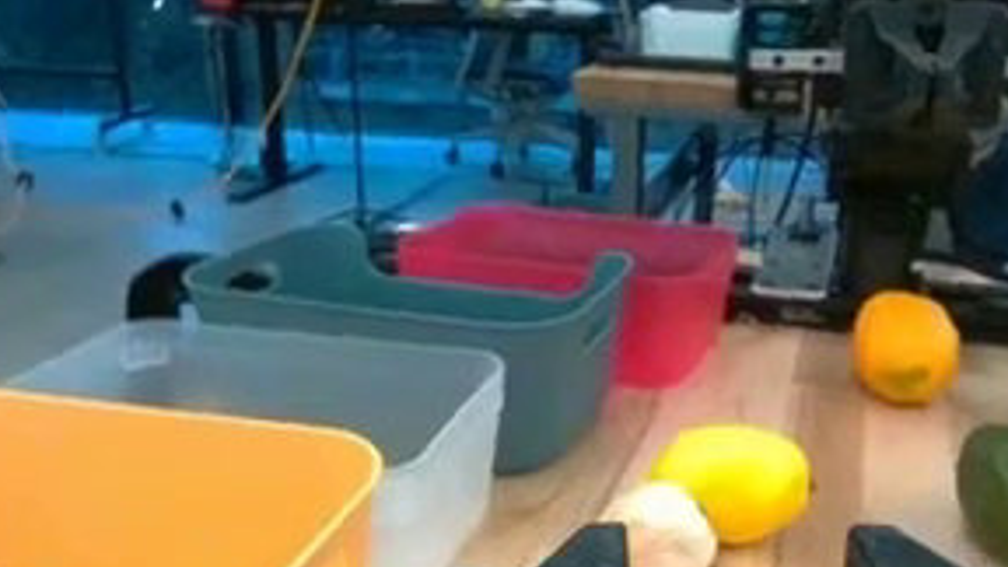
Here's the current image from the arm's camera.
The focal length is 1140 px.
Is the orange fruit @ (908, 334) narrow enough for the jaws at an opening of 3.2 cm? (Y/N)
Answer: N
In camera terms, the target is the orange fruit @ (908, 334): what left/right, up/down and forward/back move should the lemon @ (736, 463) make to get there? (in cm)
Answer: right 10.8, up 6.0, forward 15.3
